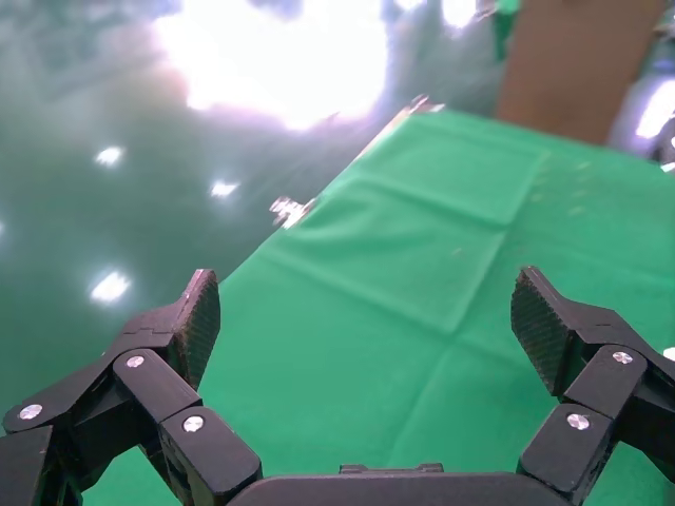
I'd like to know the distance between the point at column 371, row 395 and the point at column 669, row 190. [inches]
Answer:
around 29.5 in
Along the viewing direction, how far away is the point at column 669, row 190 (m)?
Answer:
around 0.884 m
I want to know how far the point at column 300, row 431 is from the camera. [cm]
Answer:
around 51.1 cm
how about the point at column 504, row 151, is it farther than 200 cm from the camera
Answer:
no
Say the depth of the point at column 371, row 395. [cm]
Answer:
around 54.6 cm
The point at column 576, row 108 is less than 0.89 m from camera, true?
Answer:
no
